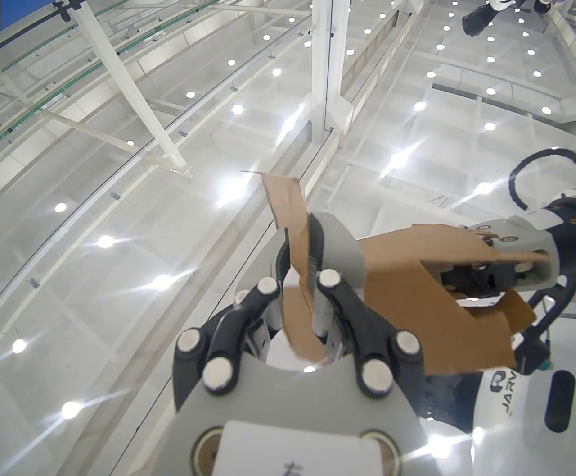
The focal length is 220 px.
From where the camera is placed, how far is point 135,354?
355.2cm

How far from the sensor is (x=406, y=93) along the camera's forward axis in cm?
533.1

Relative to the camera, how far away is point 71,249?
3427 mm

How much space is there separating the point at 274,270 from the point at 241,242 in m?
4.766

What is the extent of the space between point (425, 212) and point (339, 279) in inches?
192.32

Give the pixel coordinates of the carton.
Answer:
[404,289]

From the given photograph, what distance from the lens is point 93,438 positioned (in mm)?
2987

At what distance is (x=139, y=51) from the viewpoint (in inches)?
161.77

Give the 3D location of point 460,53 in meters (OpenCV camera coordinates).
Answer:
(4.130, -4.438, 5.119)

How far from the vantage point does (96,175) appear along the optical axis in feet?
13.231

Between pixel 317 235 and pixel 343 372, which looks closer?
pixel 343 372

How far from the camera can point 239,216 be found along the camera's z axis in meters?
4.640

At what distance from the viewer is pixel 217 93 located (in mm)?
5126

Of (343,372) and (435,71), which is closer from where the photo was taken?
(343,372)

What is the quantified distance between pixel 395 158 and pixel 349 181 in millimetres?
1089

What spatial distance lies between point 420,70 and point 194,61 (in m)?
5.810

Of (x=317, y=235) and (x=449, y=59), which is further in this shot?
(x=449, y=59)

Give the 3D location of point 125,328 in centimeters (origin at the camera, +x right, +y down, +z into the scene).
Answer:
(-295.5, 169.9, 353.0)
